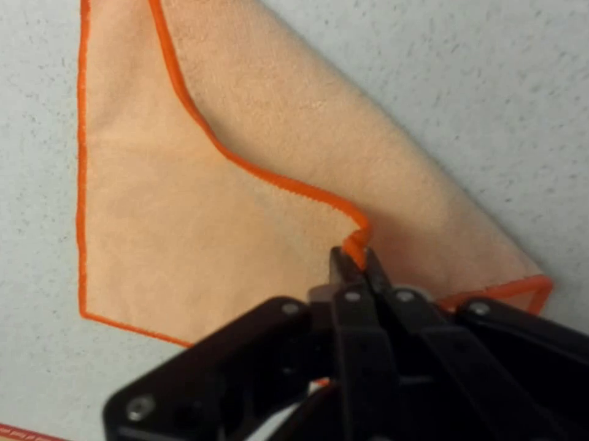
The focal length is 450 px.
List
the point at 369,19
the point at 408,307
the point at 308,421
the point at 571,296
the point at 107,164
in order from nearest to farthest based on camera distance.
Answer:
the point at 308,421, the point at 408,307, the point at 369,19, the point at 571,296, the point at 107,164

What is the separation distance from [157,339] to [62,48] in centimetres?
19.7

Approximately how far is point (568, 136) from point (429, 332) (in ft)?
0.566

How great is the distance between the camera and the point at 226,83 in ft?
0.802

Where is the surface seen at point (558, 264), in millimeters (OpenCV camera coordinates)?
(138, 23, 246)

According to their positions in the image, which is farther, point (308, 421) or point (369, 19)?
point (369, 19)

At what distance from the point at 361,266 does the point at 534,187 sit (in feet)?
0.440

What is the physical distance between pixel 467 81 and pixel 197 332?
0.218 meters

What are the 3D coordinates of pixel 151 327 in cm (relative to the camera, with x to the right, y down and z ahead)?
(-9.9, 7.4, 30.6)

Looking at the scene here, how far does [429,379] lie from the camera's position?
100 mm

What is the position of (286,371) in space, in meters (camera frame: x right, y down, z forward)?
(-0.002, 0.041, 0.123)

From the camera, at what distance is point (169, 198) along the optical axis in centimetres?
27.4

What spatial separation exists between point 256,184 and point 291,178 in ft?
0.072

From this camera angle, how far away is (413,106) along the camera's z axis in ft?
0.775

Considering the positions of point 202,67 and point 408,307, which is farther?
point 202,67

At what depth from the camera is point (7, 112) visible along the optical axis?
0.917 feet

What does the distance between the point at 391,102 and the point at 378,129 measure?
0.050ft

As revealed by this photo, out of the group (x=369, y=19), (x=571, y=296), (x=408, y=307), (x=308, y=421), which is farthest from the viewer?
(x=571, y=296)

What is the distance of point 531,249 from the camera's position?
24.7 cm

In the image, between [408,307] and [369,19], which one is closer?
[408,307]

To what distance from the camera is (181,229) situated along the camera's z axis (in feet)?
0.913

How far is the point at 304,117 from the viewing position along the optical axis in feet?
0.790

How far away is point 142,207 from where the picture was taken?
28.0cm
